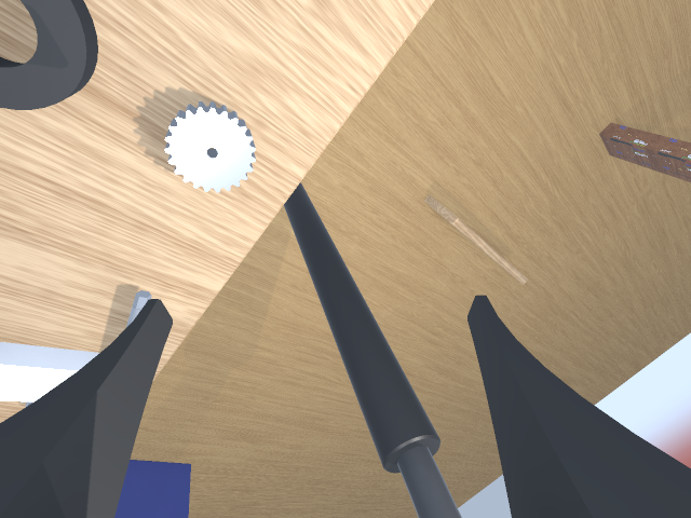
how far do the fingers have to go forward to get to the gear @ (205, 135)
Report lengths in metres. 0.107 metres
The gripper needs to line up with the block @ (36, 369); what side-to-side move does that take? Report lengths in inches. Left 7.7 inches
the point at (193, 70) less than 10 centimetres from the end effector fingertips No
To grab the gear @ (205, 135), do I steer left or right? Left
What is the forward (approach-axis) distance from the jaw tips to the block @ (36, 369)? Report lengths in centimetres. 4.3 centimetres
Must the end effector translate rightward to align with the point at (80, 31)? No
